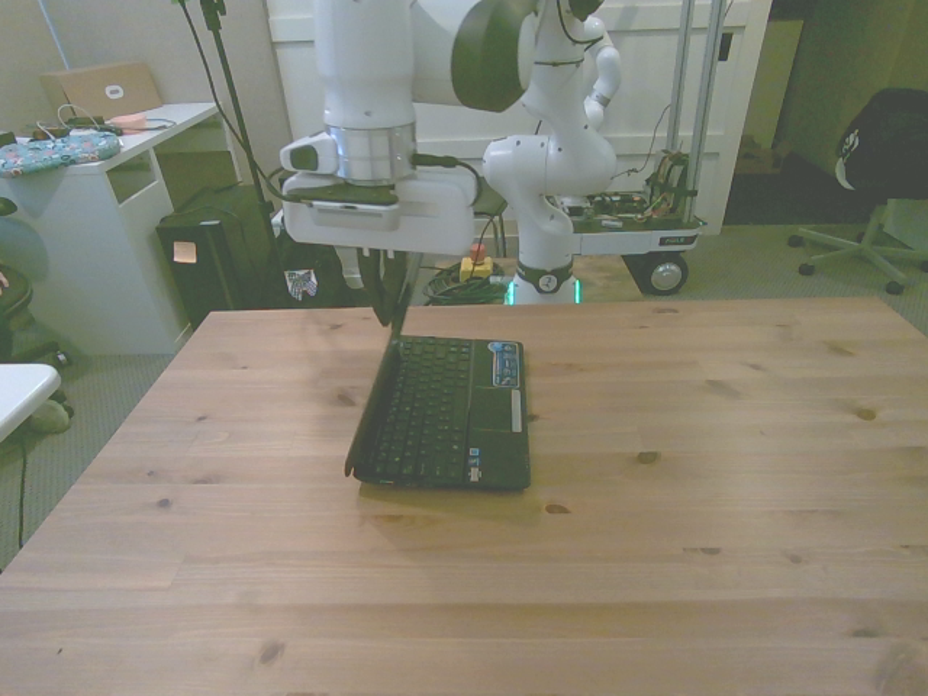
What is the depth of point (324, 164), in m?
0.538
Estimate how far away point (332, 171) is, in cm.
53.7
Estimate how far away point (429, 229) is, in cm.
56.9
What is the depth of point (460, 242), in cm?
56.9
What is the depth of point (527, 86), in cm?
55.2
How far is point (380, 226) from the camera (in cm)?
57.9
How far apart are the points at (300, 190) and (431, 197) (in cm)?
13.6
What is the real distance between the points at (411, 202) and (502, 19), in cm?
17.9
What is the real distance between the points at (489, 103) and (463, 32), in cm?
6.4
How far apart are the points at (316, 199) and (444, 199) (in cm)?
13.6
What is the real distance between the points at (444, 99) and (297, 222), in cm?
19.5
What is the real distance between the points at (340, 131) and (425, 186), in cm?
9.1
